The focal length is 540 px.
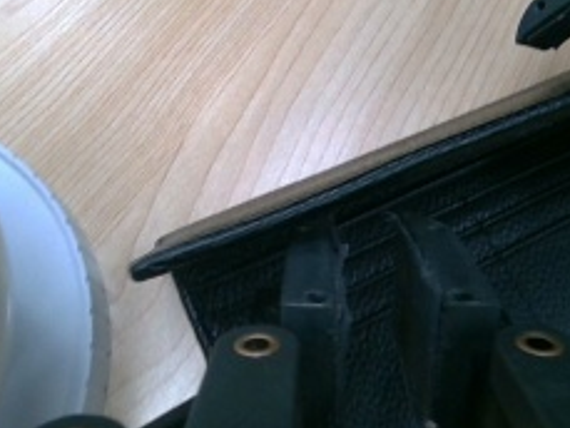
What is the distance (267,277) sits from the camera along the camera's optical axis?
6.63 inches

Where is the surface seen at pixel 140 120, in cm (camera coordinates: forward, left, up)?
(19.8, 5.2, 3.3)

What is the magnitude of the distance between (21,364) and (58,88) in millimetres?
103

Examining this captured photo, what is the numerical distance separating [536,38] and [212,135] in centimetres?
11.1

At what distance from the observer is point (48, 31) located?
21.4 centimetres

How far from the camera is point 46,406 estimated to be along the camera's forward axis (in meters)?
0.145

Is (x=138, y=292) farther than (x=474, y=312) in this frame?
Yes

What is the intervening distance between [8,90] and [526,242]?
0.625 feet

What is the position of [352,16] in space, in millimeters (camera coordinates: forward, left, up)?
(219, -27, 80)

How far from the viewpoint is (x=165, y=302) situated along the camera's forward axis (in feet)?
0.561

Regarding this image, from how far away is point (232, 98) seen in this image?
0.202 meters

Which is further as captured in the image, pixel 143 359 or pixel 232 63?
pixel 232 63

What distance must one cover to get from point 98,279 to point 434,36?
15.7 centimetres

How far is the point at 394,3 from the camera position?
223 millimetres

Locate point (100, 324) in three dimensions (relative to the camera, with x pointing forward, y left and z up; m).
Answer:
(0.161, 0.054, -0.033)

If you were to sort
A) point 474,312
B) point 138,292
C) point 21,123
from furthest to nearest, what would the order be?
1. point 21,123
2. point 138,292
3. point 474,312

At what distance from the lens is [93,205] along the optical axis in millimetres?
184

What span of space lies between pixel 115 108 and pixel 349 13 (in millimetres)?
100

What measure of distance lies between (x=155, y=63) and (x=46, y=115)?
0.044 meters

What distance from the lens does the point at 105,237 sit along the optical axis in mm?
180

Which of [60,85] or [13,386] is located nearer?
[13,386]

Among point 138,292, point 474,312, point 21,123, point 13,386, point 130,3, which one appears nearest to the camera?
point 474,312

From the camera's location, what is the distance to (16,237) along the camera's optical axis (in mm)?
165
